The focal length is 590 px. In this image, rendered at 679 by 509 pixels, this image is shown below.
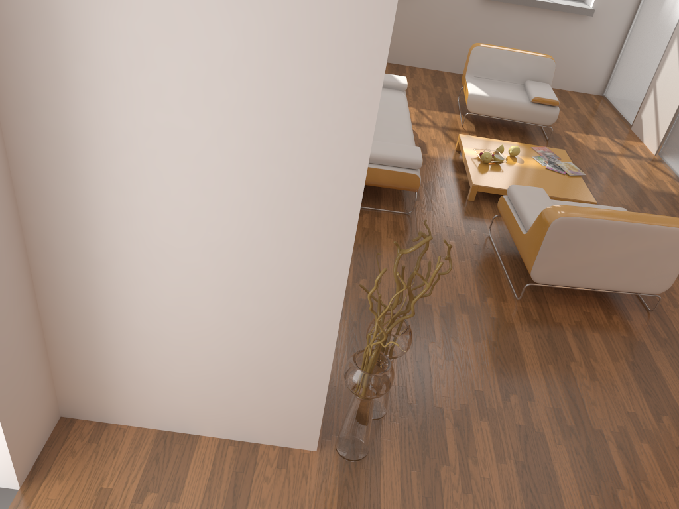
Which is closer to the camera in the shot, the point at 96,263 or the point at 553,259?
the point at 96,263

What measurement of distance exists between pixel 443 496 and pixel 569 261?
66.0 inches

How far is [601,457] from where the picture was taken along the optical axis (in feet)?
9.08

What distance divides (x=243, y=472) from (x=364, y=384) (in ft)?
2.20

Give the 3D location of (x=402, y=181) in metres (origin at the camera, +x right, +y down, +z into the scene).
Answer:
(0.45, -0.53, 4.23)

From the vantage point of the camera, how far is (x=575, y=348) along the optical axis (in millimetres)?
3391

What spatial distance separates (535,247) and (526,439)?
1178 millimetres

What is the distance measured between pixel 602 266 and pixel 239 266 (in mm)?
2419

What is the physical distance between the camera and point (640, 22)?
6.85 meters

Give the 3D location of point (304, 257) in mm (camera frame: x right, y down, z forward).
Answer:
(-118, 10, 1995)

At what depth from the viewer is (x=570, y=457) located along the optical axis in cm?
274

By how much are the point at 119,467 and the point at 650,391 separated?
2.70 meters

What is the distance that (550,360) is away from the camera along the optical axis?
10.8ft

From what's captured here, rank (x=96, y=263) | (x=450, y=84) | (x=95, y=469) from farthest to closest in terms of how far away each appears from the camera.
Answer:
(x=450, y=84)
(x=95, y=469)
(x=96, y=263)

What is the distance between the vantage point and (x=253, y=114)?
172 centimetres

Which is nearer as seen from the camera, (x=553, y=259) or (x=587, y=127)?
(x=553, y=259)

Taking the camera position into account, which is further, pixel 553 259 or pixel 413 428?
pixel 553 259

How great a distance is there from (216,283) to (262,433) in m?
0.81

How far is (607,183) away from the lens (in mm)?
5338

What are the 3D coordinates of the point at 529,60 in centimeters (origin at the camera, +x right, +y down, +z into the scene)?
(199, -204, 617)

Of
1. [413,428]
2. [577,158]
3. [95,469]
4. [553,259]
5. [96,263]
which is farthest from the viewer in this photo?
[577,158]

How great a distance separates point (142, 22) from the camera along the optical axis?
5.21 feet

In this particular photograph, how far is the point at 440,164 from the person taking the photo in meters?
5.20
